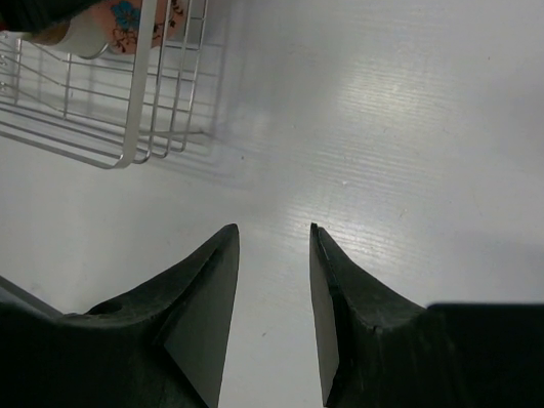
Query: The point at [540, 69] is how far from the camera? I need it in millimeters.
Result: 265 millimeters.
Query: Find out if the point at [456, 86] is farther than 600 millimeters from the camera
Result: Nope.
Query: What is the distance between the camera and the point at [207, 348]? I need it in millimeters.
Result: 103 millimeters.
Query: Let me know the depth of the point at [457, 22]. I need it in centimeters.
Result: 28.7 centimeters.
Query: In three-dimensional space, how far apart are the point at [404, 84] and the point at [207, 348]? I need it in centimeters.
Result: 27.5 centimeters.
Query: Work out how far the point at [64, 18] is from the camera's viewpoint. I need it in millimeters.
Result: 258 millimeters.
